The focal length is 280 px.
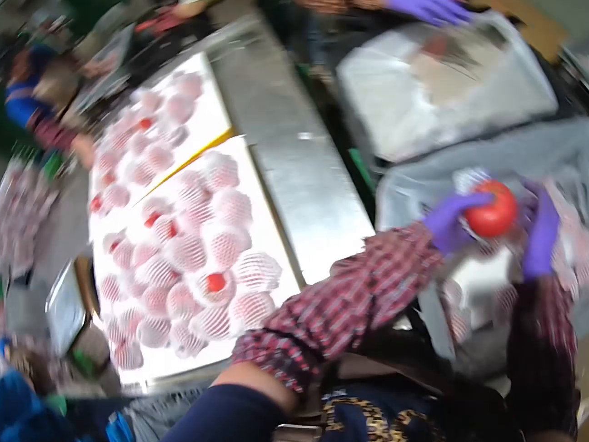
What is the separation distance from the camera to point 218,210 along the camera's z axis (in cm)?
56.7

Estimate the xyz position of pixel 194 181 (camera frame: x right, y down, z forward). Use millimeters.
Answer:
(-223, -88, 588)

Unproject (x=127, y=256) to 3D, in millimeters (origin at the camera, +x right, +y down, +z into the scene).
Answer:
(-423, 86, 609)

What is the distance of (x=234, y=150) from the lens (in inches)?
24.53

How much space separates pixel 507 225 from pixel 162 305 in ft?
2.191

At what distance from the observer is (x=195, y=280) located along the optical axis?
519 mm

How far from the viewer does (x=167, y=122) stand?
2.473 feet

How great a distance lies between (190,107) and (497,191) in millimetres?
804

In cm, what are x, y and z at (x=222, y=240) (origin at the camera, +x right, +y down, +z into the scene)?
(-13.4, 3.6, 50.9)

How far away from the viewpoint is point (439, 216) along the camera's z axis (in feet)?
1.022

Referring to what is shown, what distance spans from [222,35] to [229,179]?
2.371 feet

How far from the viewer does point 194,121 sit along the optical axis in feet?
2.402

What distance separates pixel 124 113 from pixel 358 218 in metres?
0.896

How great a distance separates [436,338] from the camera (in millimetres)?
329

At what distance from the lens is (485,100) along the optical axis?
0.369m

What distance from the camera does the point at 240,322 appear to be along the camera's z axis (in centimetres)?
45.9
